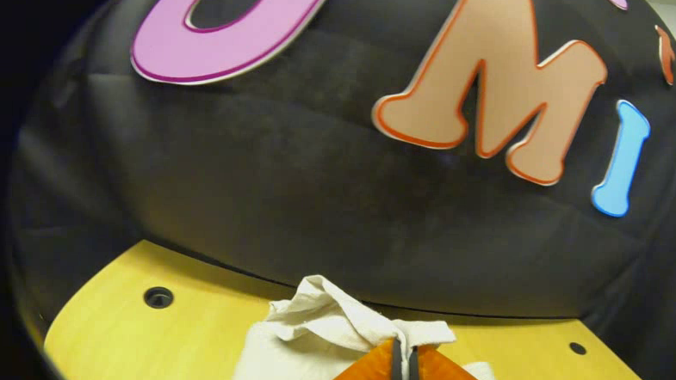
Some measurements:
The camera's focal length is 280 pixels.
From the lens, the surface at (418, 208) is about 13 inches away.
The surface at (416, 73) sits 10 inches from the camera.
The surface at (545, 280) is at a depth of 15 inches.
Out of the surface at (223, 123) and the surface at (534, 240), closest to the camera is the surface at (223, 123).
In the real scene, the surface at (534, 240) and the surface at (418, 208) are separated by 9 inches, point to point.
From where the picture was taken, the surface at (484, 71) is about 10 inches away.
